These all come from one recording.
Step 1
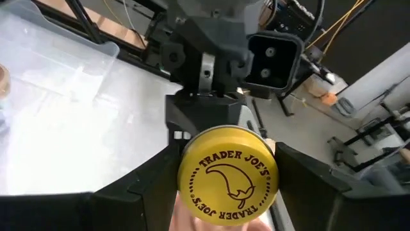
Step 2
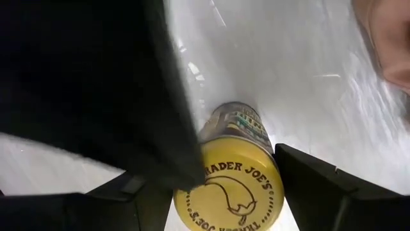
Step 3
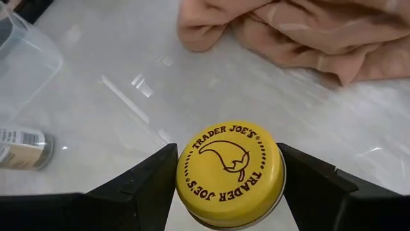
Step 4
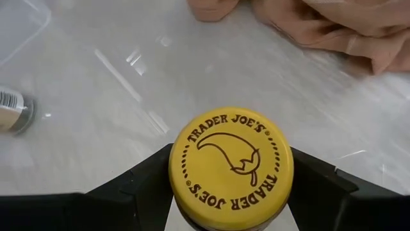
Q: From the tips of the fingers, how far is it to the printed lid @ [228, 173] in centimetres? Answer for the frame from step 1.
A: approx. 2.1 cm
